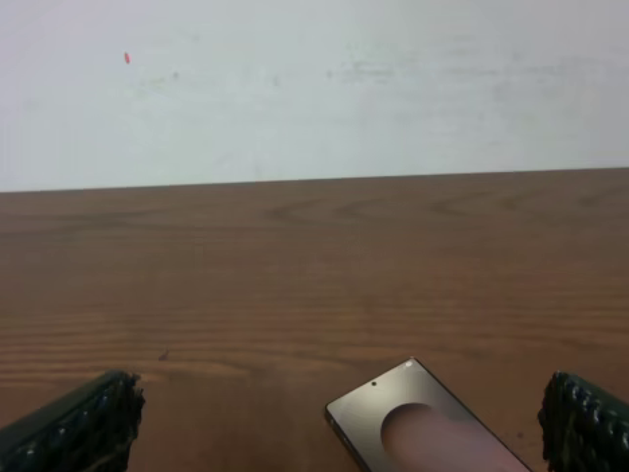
**Is the phone at (429, 430) positioned to the left or right of the gripper in this frame?**
right

**Quick check: fingertips to the phone at (429, 430), along the approach axis, how far?**
114 mm

**Along the hand's up/down axis, how far is the phone at (429, 430) from the gripper's pointing line?**
down by 144 mm

